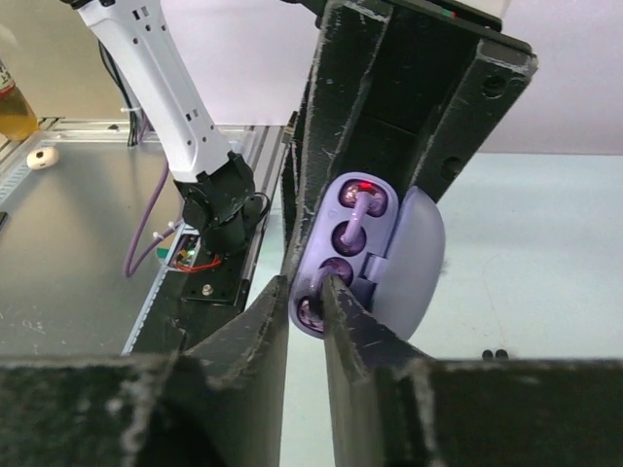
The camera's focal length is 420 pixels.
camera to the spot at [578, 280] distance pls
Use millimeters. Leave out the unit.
528
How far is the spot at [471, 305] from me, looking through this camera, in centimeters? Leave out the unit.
51
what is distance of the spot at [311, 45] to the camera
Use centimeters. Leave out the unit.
69
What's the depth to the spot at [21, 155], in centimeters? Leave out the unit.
80
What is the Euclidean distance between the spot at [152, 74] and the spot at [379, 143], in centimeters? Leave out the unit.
32
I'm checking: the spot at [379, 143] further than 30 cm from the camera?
no
